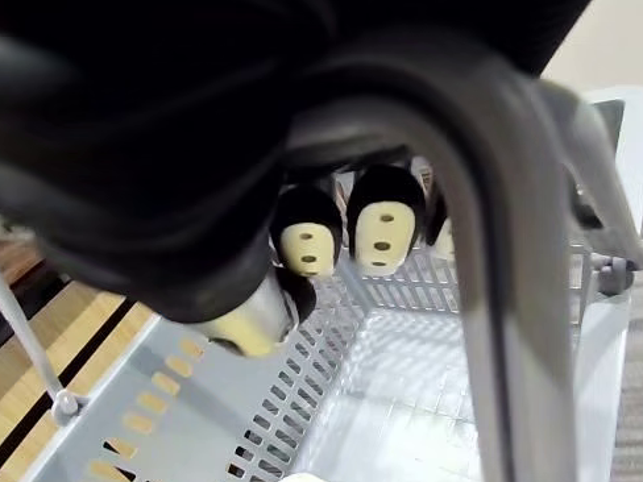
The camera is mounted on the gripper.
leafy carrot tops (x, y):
leafy carrot tops not found
depth separation the point at <523, 285> to the basket seen at <399, 401> (inches):
10.8
farther object (the point at <237, 422> | the point at <492, 465>):
point at <237, 422>
